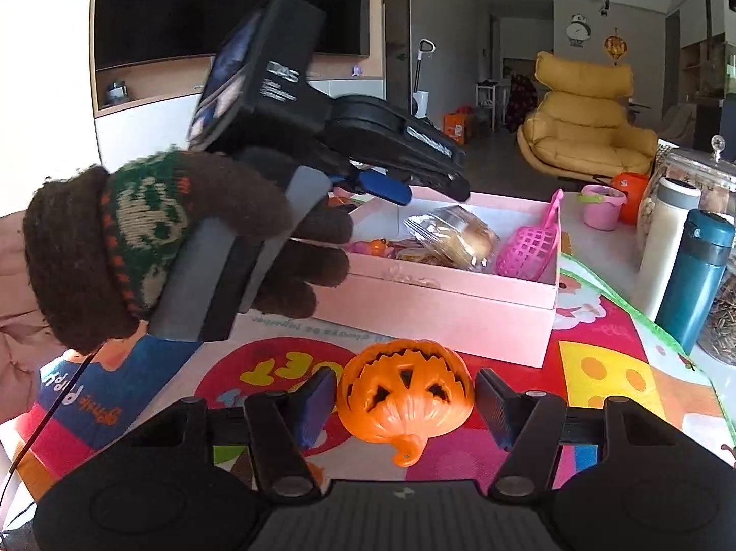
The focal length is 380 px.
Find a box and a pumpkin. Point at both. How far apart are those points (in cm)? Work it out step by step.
Box: pixel (484, 315), depth ≈ 25.6 cm
Pumpkin: pixel (403, 393), depth ≈ 11.5 cm
Difference in the image plane ≈ 5.7 cm
Depth difference = 25.6 - 11.5 = 14.1 cm
Distance = √(difference in the image plane² + depth difference²) = √(5.7² + 14.1²) = 15.2 cm
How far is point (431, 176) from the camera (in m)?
0.231
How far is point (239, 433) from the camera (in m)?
0.078
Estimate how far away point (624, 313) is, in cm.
34.0
